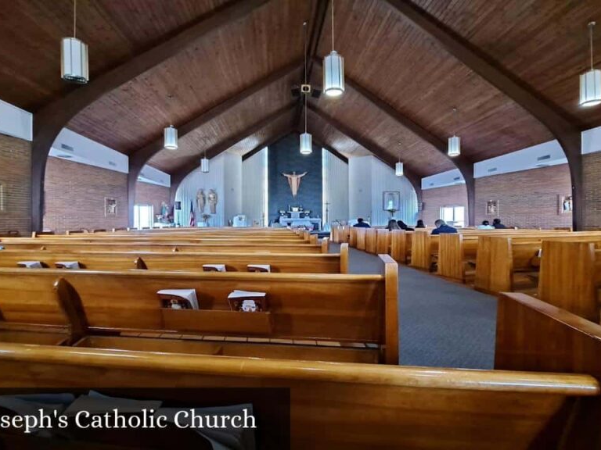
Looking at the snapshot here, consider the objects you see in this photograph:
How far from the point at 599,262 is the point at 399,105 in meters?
8.01

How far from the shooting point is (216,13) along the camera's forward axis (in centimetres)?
591

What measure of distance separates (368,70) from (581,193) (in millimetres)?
5699

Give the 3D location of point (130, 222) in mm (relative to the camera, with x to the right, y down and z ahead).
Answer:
(-4818, -75, 9576)

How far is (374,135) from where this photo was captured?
12.1 meters

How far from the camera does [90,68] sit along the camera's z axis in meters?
5.83

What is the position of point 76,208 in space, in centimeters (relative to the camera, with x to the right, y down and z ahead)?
(-517, -39, 786)

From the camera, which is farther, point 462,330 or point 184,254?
point 462,330

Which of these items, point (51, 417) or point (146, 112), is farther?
point (146, 112)

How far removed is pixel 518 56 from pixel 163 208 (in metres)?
11.4

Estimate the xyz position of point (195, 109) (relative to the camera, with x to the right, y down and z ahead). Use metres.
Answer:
(-2.85, -3.15, 9.09)

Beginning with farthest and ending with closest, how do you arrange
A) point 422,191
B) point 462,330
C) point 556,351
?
point 422,191, point 462,330, point 556,351

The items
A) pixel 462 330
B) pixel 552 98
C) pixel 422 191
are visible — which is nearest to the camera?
pixel 462 330

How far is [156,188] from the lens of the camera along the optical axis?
11.9 metres

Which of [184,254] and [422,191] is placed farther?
[422,191]

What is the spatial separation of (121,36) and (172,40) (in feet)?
2.72

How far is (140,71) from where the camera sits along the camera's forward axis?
6014mm

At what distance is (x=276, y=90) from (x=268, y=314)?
1051cm

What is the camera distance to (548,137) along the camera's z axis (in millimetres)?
7736

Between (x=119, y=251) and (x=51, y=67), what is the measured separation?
16.3 feet

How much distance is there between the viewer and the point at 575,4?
4.43 m

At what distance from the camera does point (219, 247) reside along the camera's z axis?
107 inches

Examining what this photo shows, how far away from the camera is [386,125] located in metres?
10.9
